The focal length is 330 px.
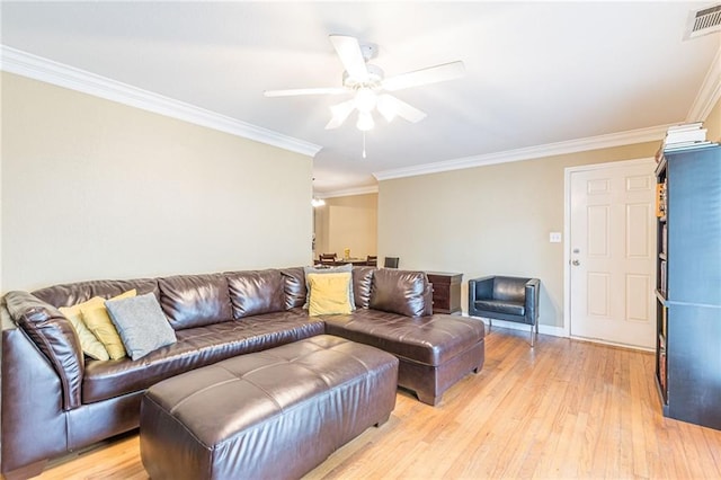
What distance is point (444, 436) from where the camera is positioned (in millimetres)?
2012

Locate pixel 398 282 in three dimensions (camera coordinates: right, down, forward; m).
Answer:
(0.38, 0.42, 3.29)

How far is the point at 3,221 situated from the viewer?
88.5 inches

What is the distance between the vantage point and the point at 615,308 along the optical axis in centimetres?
383

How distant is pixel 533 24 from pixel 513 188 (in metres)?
2.93

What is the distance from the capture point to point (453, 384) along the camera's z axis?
8.55ft

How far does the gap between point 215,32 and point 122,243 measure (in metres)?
1.91

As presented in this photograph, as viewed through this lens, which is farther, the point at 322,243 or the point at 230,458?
the point at 322,243

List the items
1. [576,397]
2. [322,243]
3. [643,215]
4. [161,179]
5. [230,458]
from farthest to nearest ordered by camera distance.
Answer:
[322,243] > [643,215] > [161,179] > [576,397] > [230,458]

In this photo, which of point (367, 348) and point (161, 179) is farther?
point (161, 179)

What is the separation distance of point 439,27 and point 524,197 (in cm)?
315

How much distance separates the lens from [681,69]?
2328mm

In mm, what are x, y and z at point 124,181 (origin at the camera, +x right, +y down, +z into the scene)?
(-2007, -493, 2801)

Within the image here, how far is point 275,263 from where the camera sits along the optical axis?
4.02m

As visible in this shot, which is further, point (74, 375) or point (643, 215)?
point (643, 215)

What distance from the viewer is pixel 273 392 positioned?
1525 mm

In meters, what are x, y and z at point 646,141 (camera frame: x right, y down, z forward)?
(3.15, -1.09, 3.64)

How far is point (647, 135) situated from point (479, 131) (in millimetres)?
1814

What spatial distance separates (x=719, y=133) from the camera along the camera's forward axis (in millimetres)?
2496

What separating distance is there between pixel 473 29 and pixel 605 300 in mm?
3557

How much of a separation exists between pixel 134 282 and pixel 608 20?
3616mm

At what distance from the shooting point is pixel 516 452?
187cm

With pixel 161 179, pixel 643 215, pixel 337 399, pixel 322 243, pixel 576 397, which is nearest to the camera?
pixel 337 399
